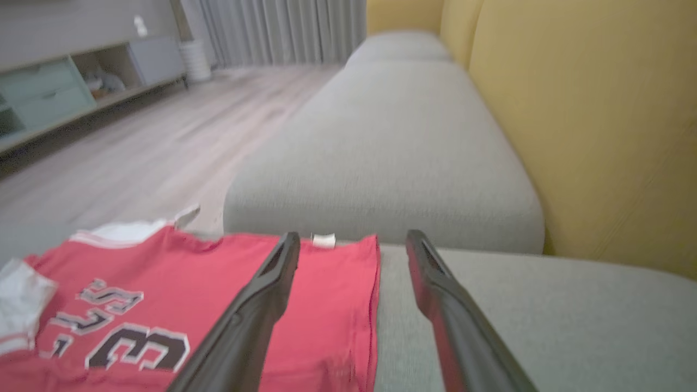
The point at x=93, y=150 from the point at x=588, y=161, distance (cm)? A rough figure will do. Just the number. 226
what is distance of the point at x=489, y=213 to the camera
(Unit: cm) A rough figure will do. Just the number. 39
Report the depth value at the point at x=588, y=161. (Unit: cm) A rough figure will do. Just the number. 38
